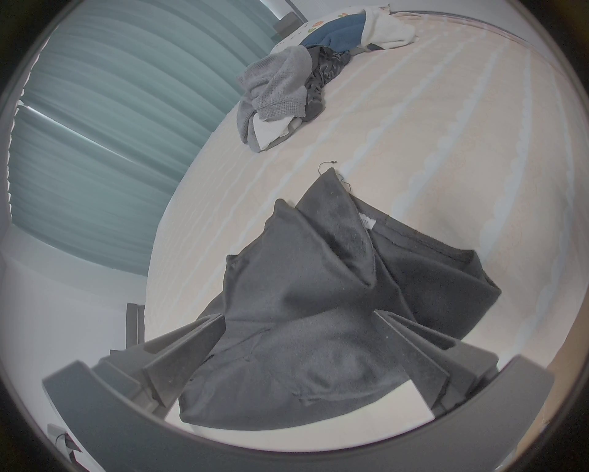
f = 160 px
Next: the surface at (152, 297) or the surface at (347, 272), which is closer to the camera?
surface at (347, 272)
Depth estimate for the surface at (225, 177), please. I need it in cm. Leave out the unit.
39.8
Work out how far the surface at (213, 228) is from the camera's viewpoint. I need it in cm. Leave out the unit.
33.8
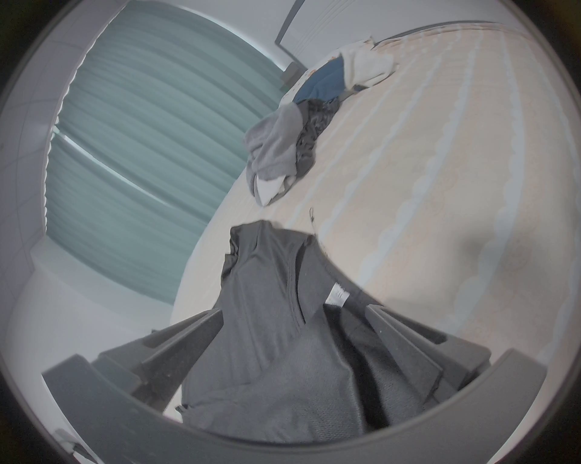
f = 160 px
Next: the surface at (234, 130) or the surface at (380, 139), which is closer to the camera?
surface at (380, 139)
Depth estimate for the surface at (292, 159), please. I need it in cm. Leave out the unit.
27.4
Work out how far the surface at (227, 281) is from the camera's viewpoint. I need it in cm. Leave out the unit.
33.1
